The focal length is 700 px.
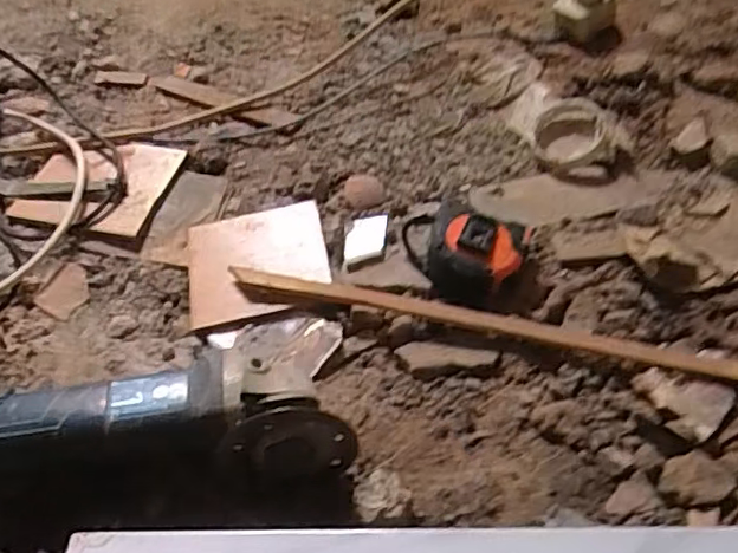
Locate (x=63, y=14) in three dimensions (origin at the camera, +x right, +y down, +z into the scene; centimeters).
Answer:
(-46.1, -39.5, 105.9)

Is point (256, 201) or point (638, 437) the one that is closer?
point (638, 437)

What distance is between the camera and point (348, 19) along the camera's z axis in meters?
0.98

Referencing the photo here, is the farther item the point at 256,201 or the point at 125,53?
the point at 125,53

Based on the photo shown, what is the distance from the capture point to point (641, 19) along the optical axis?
3.179 ft

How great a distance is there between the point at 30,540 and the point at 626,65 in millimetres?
811

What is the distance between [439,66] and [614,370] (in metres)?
0.46

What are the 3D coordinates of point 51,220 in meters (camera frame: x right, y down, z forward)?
(-0.326, -0.058, 0.722)

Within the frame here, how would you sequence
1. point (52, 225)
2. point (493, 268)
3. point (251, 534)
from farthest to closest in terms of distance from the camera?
point (52, 225)
point (493, 268)
point (251, 534)

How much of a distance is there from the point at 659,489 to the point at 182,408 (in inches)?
13.97

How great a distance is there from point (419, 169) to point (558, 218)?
6.26 inches

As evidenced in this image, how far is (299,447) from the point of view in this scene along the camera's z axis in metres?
0.50

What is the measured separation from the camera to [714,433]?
540mm

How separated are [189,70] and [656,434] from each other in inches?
27.90

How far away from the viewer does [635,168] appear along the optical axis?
75.0 cm

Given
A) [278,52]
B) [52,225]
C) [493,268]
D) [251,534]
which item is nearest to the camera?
[251,534]

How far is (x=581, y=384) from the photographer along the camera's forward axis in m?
0.58

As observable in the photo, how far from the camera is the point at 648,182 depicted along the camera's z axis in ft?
2.41

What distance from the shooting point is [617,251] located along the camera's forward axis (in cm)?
66.7

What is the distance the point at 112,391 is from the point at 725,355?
494 millimetres

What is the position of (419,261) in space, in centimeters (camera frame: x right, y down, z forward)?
(4.8, -1.4, 67.5)

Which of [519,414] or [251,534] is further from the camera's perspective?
[519,414]

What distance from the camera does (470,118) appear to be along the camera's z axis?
2.678ft
